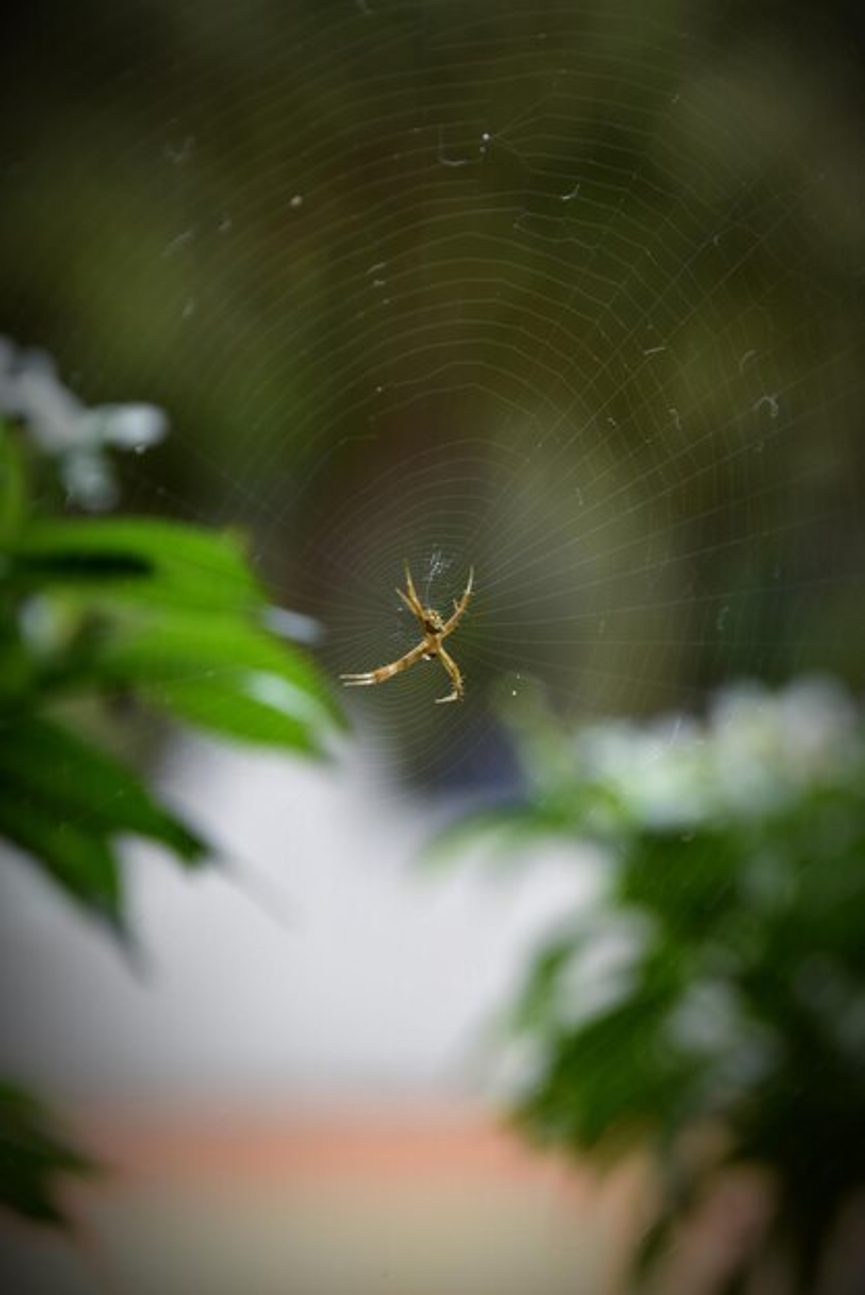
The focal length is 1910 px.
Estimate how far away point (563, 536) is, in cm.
55.9
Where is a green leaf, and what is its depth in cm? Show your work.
Location: (210, 658)
Endpoints: (102, 640), (319, 677)
Size in the image = √((319 − 102)² + (677 − 640)²) = 220 px
Physical size ≈ 4.5 cm
Depth = focal length × physical size ÷ size in the image = 1910 × 4.5 ÷ 220 = 39.1 cm
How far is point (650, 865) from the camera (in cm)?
54.3
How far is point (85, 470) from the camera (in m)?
0.41
